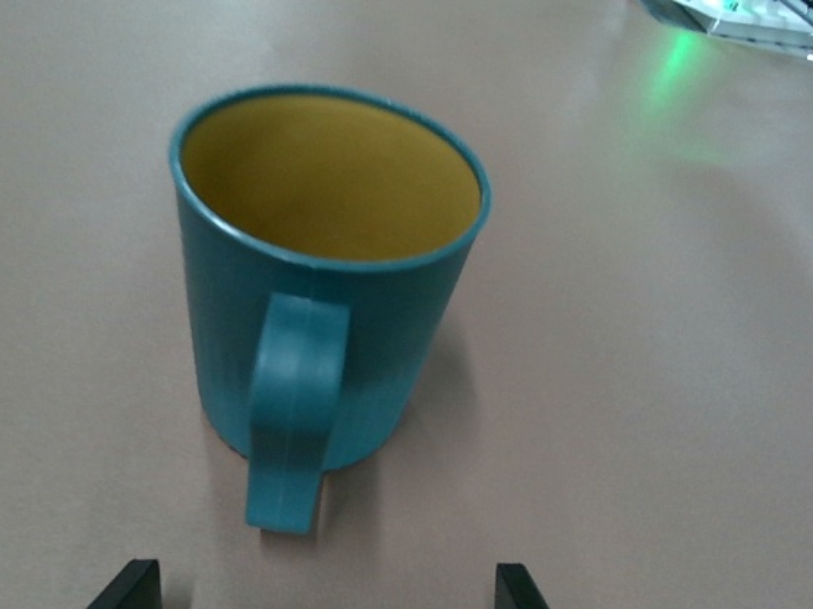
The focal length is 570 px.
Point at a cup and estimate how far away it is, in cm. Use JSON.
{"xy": [334, 208], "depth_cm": 18.9}
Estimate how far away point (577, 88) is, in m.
0.465
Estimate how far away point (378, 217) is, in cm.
18.7
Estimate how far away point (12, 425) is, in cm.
18.4
